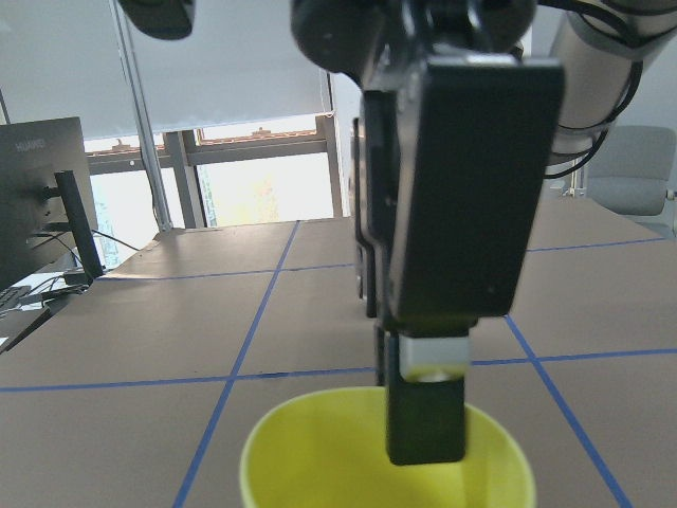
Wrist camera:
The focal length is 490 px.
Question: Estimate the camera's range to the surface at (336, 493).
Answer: The camera is 16.8 centimeters from the surface at (336, 493).

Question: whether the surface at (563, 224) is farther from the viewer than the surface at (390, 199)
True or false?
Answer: true

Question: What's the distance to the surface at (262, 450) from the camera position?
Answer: The depth is 15.2 centimeters.

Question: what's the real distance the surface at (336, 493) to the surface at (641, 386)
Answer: Best guess: 53.3 centimeters.

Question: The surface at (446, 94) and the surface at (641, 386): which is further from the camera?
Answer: That would be the surface at (641, 386).

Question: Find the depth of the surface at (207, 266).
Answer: 109.2 centimeters.

